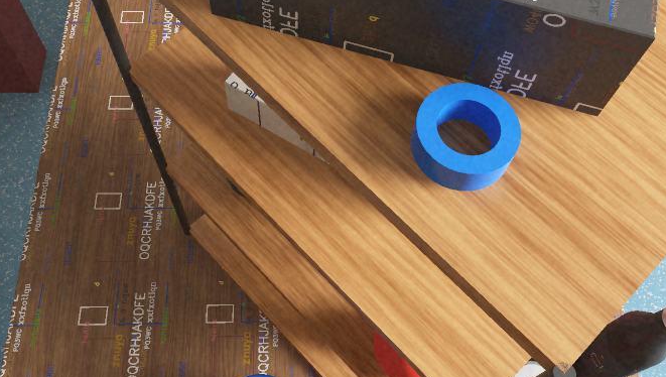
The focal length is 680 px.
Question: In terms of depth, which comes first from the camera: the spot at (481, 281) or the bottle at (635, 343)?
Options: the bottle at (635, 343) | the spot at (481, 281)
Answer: the spot at (481, 281)

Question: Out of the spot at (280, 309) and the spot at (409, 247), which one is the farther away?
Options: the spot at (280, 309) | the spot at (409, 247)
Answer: the spot at (280, 309)

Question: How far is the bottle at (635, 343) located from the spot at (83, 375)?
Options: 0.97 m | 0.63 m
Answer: 0.63 m

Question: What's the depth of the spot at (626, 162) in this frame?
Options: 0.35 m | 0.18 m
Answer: 0.35 m

